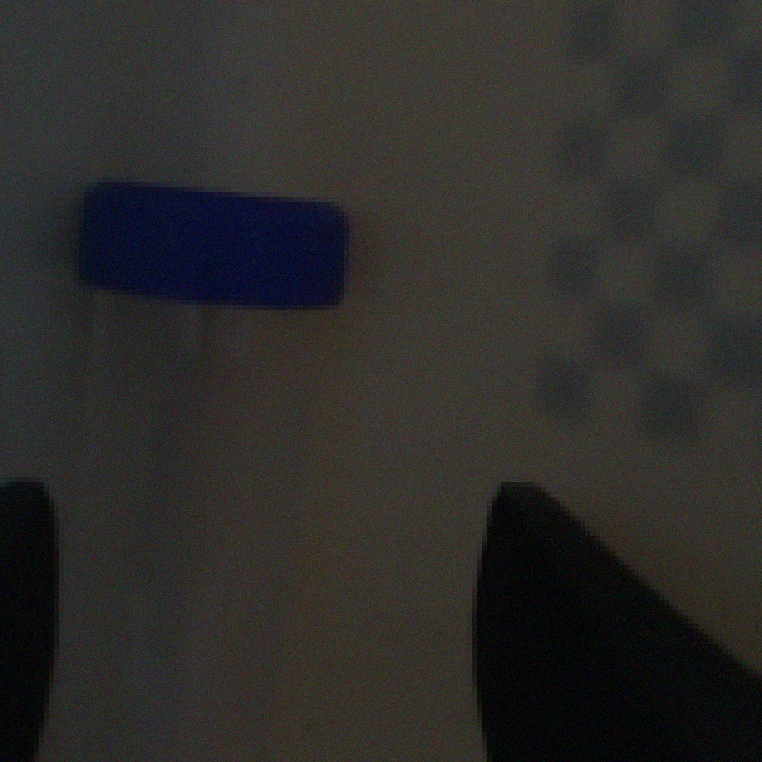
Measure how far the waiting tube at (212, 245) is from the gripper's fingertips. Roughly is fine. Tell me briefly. roughly 4 centimeters
